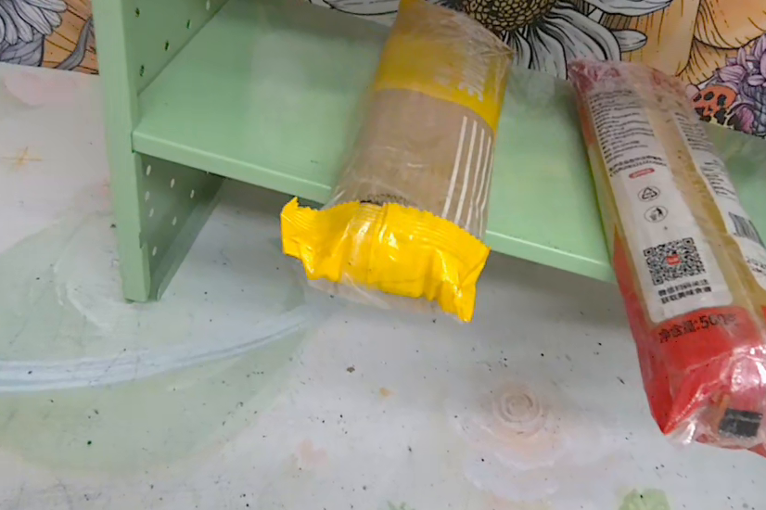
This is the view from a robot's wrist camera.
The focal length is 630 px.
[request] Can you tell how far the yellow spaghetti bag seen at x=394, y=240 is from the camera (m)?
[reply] The camera is 0.240 m from the yellow spaghetti bag seen at x=394, y=240.
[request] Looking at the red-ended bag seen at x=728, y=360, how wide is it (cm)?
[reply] 7.0 cm wide.
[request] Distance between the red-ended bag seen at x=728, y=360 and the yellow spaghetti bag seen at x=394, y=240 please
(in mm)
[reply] Roughly 137 mm in a straight line.
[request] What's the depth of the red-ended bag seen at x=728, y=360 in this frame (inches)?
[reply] The camera is 9.6 in from the red-ended bag seen at x=728, y=360.
